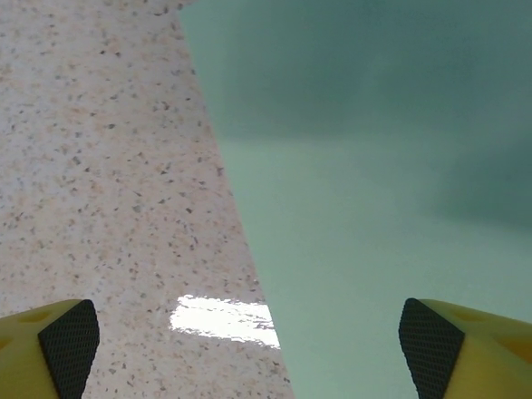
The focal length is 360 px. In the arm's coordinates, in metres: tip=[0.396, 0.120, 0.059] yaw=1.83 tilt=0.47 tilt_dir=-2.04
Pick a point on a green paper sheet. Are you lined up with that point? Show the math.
Green paper sheet: at (367, 90)
Spot straight below the gripper: (293, 253)
Gap right in the image ≈ 0.025 m
Gap up in the image ≈ 0.061 m
Image right, in the arm's axes = (cos(yaw), sin(yaw)) = (cos(1.83), sin(1.83)) = (-0.256, 0.967)
Image up, in the arm's axes = (-sin(yaw), cos(yaw)) = (-0.967, -0.256)
Move = gap right * image right + gap up * image up = 0.025 * (-0.256, 0.967) + 0.061 * (-0.967, -0.256) = (-0.065, 0.009) m
Target = tip + move = (0.396, 0.120) + (-0.065, 0.009) = (0.331, 0.129) m
Length of the move = sqrt((-0.065)^2 + 0.009^2) = 0.066 m
Lined up (within 0.02 m)? 0.066 >= 0.02, so no
